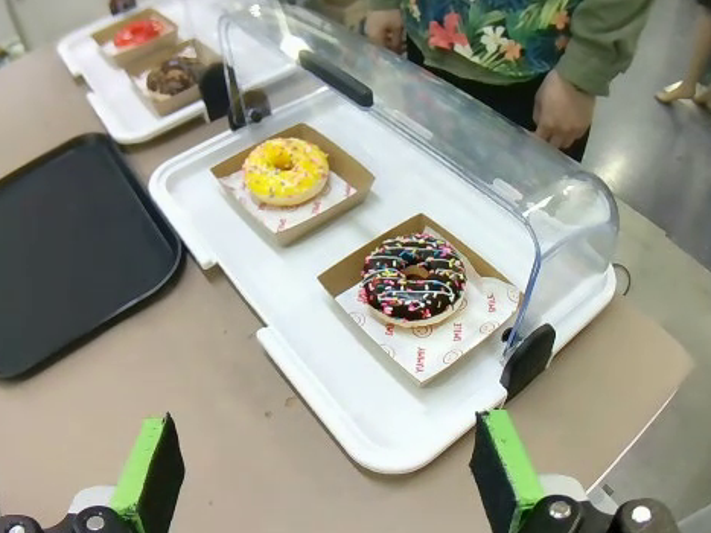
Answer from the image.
[request] Along the viewing direction, how far away is pixel [235, 472]? Roughly is fine.
[reply] 16 inches.
[request] Work out how far pixel [235, 472] is from pixel [78, 300]. Roughly is fine.
[reply] 10 inches.
[request] What's the distance from my viewpoint to pixel [78, 300]? Roughly is fine.
[reply] 21 inches.
[request] Is pixel [693, 131] located more distant from the camera compared to pixel [414, 122]?
[reply] Yes.
[request] If you measured from the camera, would pixel [568, 186] or pixel [329, 419] be closer?
[reply] Pixel [568, 186].
[request] Please report the distance between the lens and pixel [69, 284]. Roughly is fine.
[reply] 21 inches.
